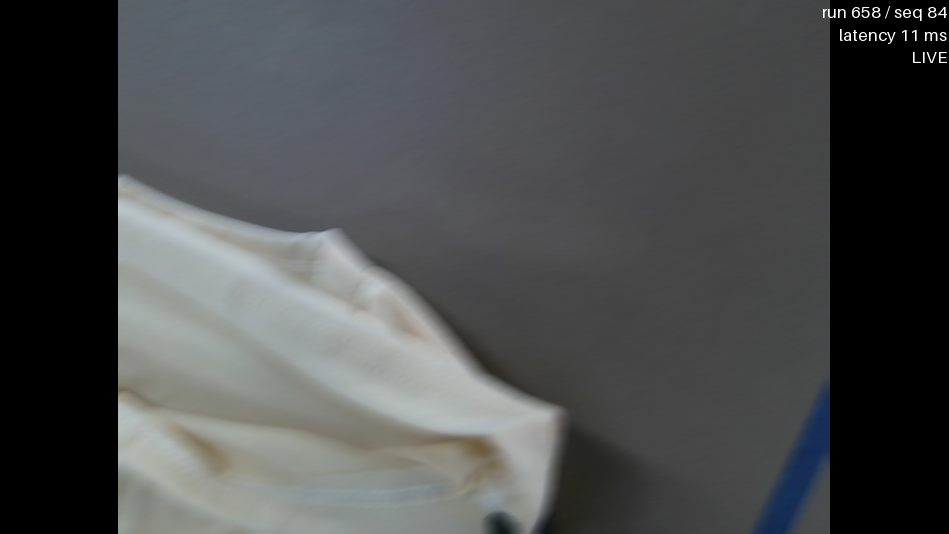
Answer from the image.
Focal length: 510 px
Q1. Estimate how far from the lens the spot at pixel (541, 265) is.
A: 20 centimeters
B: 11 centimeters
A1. A

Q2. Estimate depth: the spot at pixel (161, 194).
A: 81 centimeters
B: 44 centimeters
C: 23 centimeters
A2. C

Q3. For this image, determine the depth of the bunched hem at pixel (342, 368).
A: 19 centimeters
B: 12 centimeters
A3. A

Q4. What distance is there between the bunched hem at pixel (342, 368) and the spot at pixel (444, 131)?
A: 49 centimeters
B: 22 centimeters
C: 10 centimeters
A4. C

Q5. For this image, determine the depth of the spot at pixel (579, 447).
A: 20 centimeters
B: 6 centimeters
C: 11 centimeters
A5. A

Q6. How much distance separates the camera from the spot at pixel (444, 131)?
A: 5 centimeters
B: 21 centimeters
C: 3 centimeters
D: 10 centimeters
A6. B

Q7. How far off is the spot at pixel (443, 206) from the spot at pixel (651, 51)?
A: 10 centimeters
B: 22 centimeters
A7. A

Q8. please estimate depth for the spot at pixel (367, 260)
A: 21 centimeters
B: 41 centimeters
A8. A

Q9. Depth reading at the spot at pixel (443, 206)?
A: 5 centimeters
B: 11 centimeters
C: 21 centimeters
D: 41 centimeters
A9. C

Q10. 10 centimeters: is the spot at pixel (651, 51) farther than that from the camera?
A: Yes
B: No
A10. A

